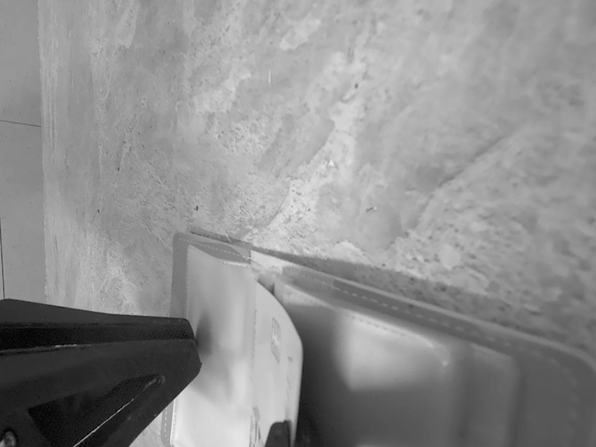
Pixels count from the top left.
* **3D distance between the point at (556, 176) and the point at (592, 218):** 0.4 inches.
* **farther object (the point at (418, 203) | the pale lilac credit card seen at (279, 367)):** The pale lilac credit card seen at (279, 367).
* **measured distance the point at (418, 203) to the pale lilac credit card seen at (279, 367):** 2.7 inches.
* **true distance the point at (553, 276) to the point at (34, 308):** 6.8 inches.
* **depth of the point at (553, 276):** 2.5 inches.
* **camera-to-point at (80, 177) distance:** 12.2 inches.
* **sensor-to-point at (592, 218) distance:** 2.4 inches.
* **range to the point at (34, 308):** 5.3 inches.
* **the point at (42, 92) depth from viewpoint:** 16.7 inches.
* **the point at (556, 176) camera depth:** 2.5 inches.
